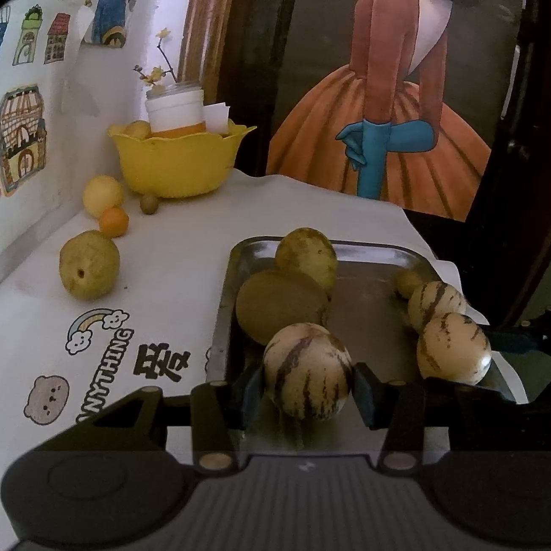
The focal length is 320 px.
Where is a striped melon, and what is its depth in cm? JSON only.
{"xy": [308, 366], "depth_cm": 14.6}
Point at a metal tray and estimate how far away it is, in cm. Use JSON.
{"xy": [367, 316], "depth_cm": 25.9}
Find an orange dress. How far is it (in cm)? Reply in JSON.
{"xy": [437, 180], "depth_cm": 76.8}
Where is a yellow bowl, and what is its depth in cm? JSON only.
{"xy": [190, 165], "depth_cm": 35.3}
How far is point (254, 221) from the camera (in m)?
0.379
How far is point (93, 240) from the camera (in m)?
0.197
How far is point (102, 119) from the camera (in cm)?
32.5
